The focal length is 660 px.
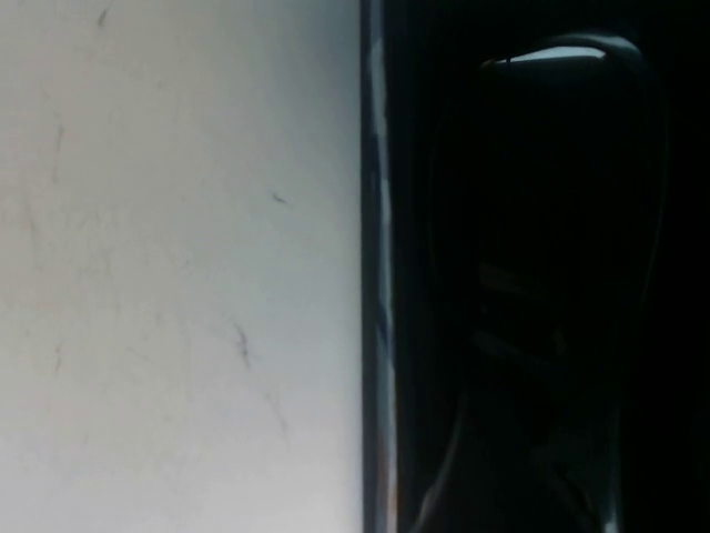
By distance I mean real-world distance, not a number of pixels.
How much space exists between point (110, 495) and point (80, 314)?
43 mm

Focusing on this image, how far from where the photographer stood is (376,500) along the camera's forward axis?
0.156 metres

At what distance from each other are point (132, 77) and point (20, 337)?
6.1cm

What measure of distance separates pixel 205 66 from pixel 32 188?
0.144 ft

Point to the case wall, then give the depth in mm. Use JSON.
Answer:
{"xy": [373, 278], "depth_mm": 147}

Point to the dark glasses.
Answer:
(555, 168)

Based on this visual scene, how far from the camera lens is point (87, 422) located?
0.493 ft

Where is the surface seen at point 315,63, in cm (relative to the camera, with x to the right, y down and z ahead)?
(-0.6, -4.3, 13.8)

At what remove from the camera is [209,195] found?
5.60 inches

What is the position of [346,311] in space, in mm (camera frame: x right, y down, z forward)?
(0, 8, 149)

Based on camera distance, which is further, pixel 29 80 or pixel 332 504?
pixel 332 504

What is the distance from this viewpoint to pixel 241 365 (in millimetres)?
150

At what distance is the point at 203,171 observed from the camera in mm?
141

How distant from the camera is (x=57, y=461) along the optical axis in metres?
0.152

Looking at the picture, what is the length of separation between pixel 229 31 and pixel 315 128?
26mm

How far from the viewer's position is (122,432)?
15.1cm

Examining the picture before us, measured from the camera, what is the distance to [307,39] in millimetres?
137
